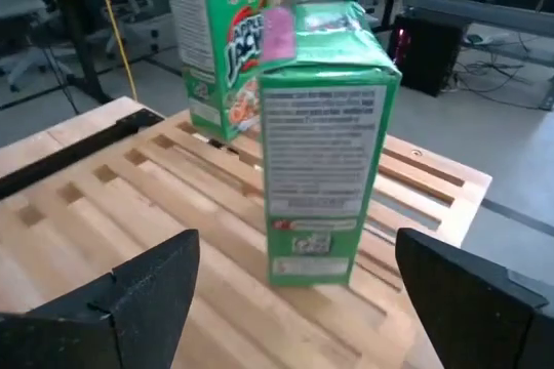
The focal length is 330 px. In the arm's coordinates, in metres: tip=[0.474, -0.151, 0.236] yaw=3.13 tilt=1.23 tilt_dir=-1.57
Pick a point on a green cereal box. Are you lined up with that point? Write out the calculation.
Green cereal box: pixel (330, 75)
Going straight down, the gripper lands at: (297, 344)
Error right in the picture: about 0.009 m
Error up in the picture: about 0.025 m
Picture right, in the arm's axes = (cos(yaw), sin(yaw)) = (cos(3.13), sin(3.13)) = (-1.000, 0.012)
Picture up, in the arm's axes = (-sin(yaw), cos(yaw)) = (-0.012, -1.000)
Move = error right * picture right + error up * picture up = 0.009 * (-1.000, 0.012) + 0.025 * (-0.012, -1.000) = (-0.009, -0.025) m
Goal = tip + move = (0.474, -0.151) + (-0.009, -0.025) = (0.465, -0.176) m
Distance to move = sqrt((-0.009)^2 + (-0.025)^2) = 0.027 m
Lined up (within 0.02 m)? 0.027 >= 0.02, so no
